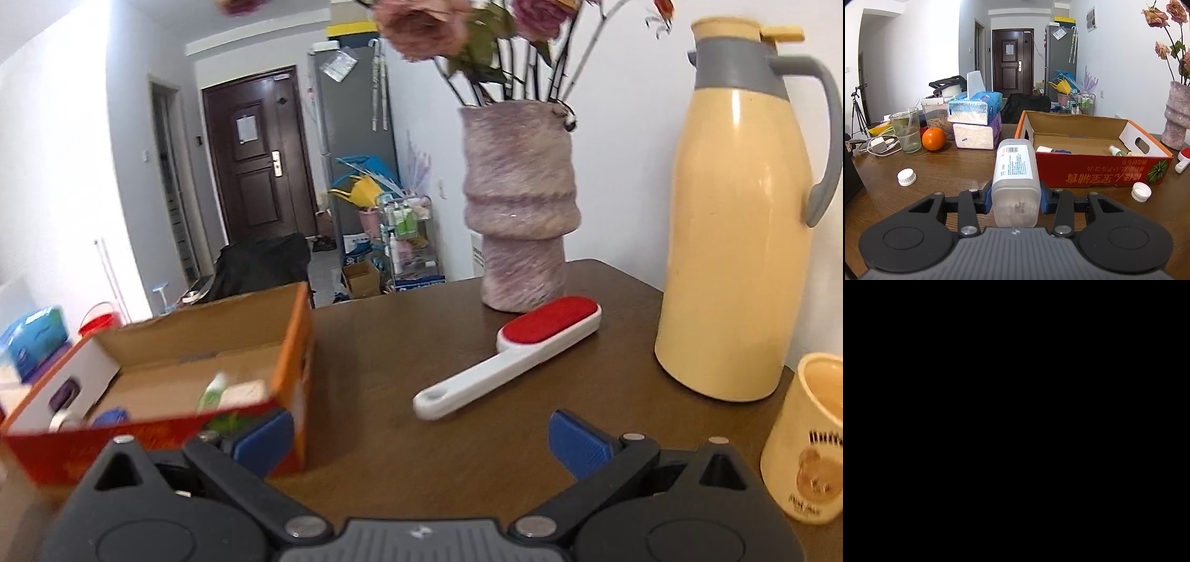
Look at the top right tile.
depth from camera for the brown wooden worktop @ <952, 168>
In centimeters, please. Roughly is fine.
32 centimeters
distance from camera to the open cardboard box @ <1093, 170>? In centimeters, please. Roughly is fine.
24 centimeters
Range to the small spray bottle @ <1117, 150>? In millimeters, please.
331 millimeters
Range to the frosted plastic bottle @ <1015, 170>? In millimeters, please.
128 millimeters
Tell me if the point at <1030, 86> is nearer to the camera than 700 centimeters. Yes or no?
Yes
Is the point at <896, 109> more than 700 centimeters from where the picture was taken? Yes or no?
No
